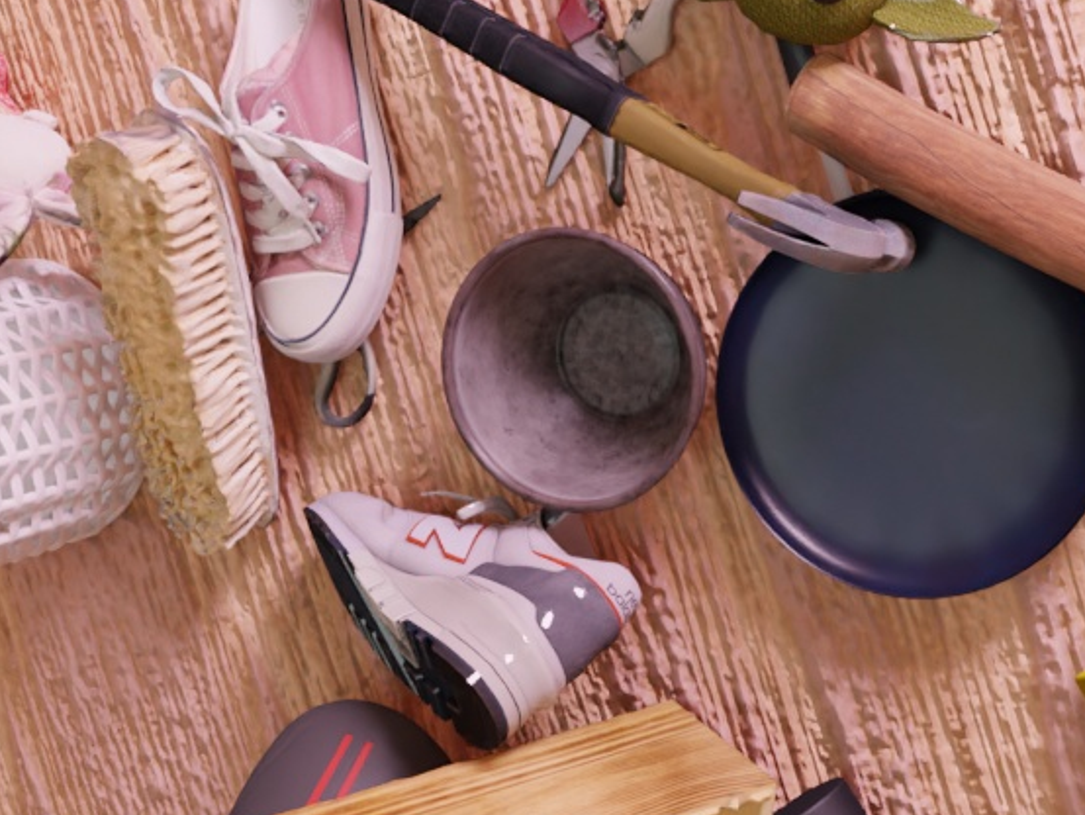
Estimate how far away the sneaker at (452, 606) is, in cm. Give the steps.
Edge pixels: (331, 493), (544, 705)
Actual size across the line of sight ≈ 16.1 cm
Size in pixels = √((544 − 331)² + (705 − 493)²) = 301 px
Focal length ≈ 1800 px
Distance from the camera = focal length × actual size / size in pixels = 1800 × 16.1 / 301 = 96.3 cm
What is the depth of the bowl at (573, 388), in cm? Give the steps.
Edge pixels: (573, 228), (573, 512)
Actual size across the line of sight ≈ 14.7 cm
Size in pixels = 512 − 228 = 284 px
Distance from the camera = focal length × actual size / size in pixels = 1800 × 14.7 / 284 = 93.2 cm
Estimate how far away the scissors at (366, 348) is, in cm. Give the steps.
Edge pixels: (409, 208), (335, 428)
Actual size across the line of sight ≈ 13.2 cm
Size in pixels = √((409 − 335)² + (428 − 208)²) = 232 px
Distance from the camera = focal length × actual size / size in pixels = 1800 × 13.2 / 232 = 102.4 cm
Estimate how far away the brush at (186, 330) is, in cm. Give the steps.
Edge pixels: (132, 124), (239, 539)
Actual size across the line of sight ≈ 23.7 cm
Size in pixels = √((239 − 132)² + (539 − 124)²) = 429 px
Distance from the camera = focal length × actual size / size in pixels = 1800 × 23.7 / 429 = 99.4 cm
